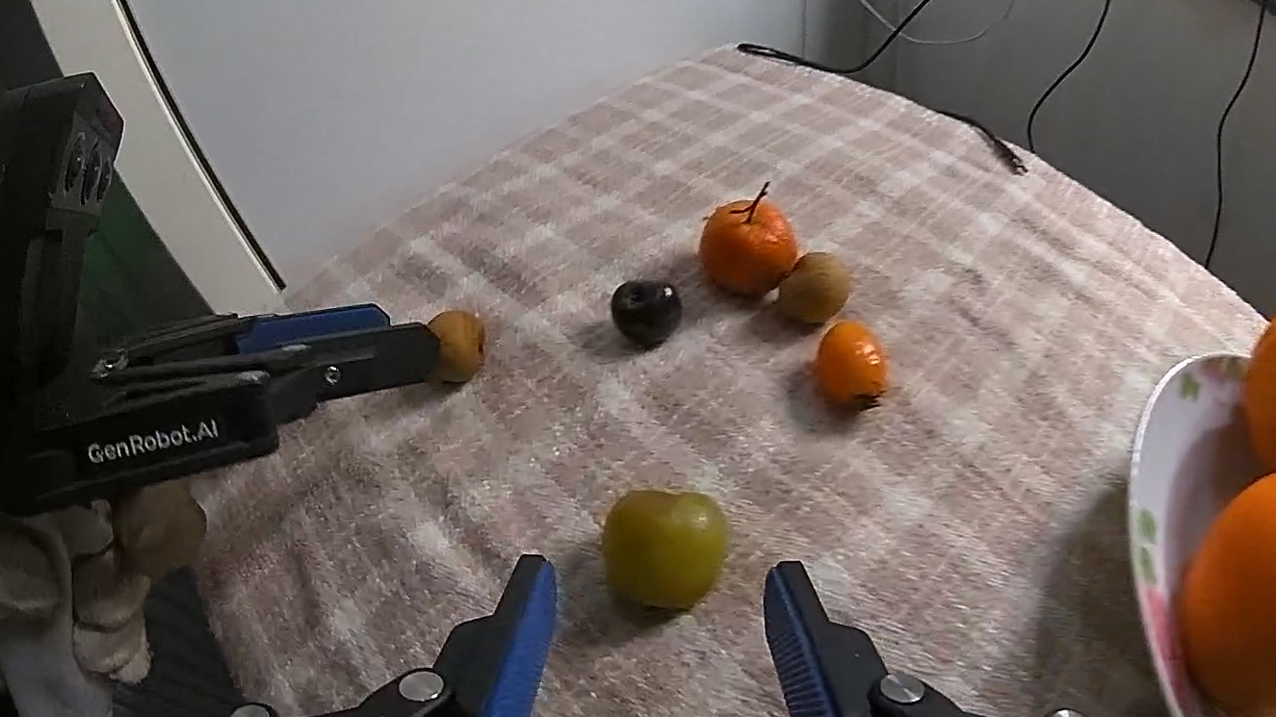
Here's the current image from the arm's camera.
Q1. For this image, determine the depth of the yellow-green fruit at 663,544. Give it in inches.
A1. The depth is 5.8 inches.

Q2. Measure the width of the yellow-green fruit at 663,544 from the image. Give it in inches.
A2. Maybe 1.3 inches.

